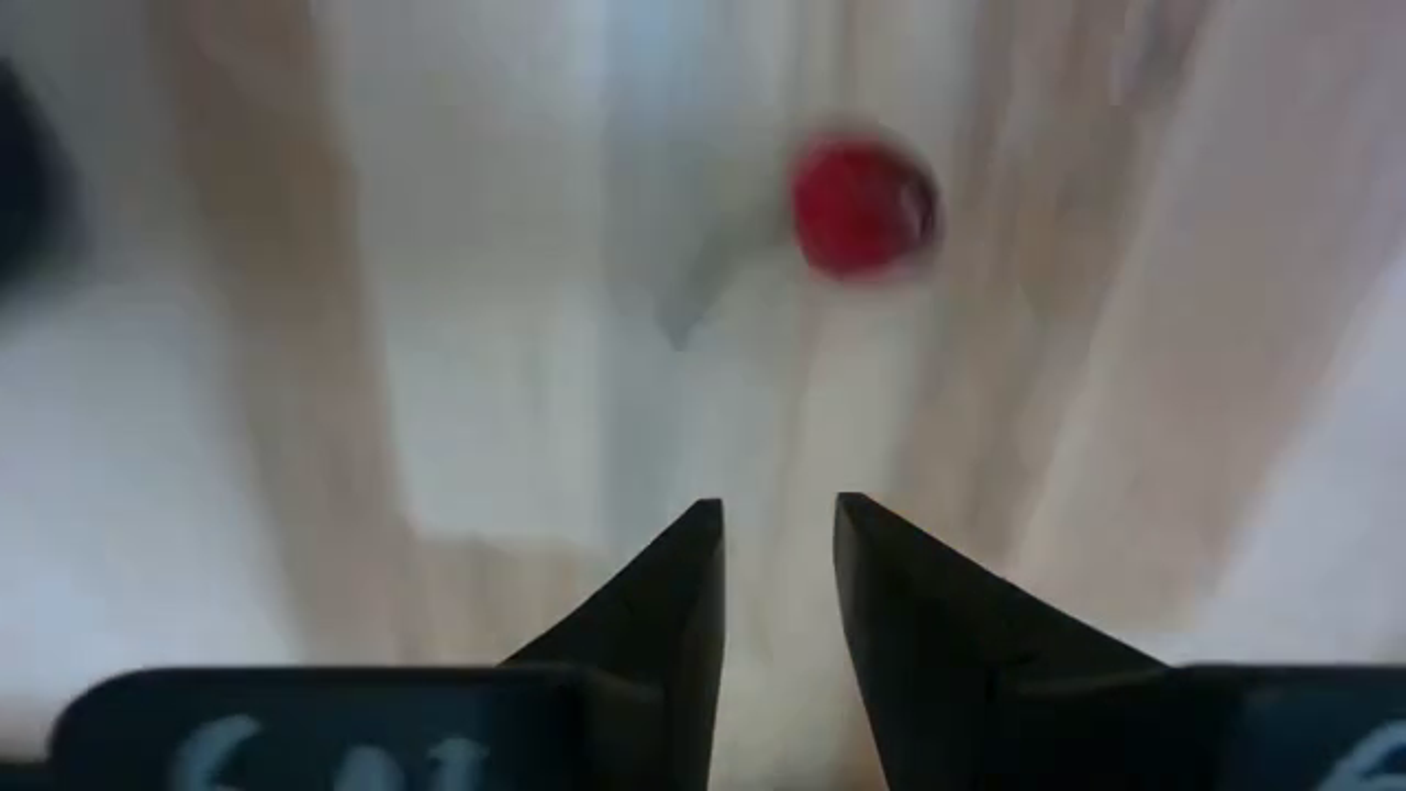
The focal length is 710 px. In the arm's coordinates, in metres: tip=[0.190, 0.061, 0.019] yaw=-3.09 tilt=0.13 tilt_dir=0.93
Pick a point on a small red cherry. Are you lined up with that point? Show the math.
Small red cherry: pixel (862, 209)
Spot straight below the gripper: (777, 420)
Offset right in the picture ≈ 0.013 m
Offset up in the picture ≈ 0.042 m
Picture right, in the arm's axes = (cos(yaw), sin(yaw)) = (cos(-3.09), sin(-3.09)) = (-0.999, -0.052)
Picture up, in the arm's axes = (-sin(yaw), cos(yaw)) = (0.052, -0.999)
Move = offset right × picture right + offset up × picture up = 0.013 × (-0.999, -0.052) + 0.042 × (0.052, -0.999) = (-0.011, -0.043) m
Goal = tip + move = (0.190, 0.061) + (-0.011, -0.043) = (0.179, 0.018) m
Length of the move = √((-0.011)² + (-0.043)²) = 0.044 m
Lined up (within 0.02 m)? 0.044 ≥ 0.02, so no
